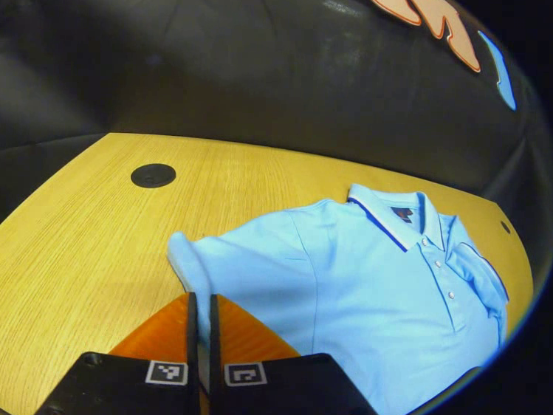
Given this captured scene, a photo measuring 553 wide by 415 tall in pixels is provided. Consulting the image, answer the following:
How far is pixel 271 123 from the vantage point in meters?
0.344

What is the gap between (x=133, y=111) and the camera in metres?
0.288

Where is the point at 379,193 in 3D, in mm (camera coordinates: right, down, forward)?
(150, -21, 319)

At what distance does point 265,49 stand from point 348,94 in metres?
0.143

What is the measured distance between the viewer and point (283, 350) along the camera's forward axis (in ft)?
0.281

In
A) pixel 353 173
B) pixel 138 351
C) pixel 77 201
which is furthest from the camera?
pixel 353 173

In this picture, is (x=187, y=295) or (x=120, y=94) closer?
(x=187, y=295)

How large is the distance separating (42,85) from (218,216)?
38.1 cm

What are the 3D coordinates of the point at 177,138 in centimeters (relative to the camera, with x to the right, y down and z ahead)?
(-15.4, -12.9, 34.2)

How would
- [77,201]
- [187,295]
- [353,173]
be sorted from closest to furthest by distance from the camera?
1. [187,295]
2. [77,201]
3. [353,173]

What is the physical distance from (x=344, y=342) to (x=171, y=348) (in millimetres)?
120

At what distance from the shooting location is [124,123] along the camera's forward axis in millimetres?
299

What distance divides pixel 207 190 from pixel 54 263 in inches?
6.92

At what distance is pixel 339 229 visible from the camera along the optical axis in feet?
0.787

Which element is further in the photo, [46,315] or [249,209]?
[249,209]

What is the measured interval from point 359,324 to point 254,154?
0.960 feet

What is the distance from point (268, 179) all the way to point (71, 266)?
24.1 centimetres

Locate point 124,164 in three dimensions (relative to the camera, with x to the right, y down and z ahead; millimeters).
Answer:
(-193, -66, 254)

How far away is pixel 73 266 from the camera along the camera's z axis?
119 mm

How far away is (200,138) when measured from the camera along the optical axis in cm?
35.5

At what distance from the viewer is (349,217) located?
10.29 inches

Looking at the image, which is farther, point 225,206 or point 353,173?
point 353,173

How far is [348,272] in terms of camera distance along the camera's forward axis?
19.5 cm
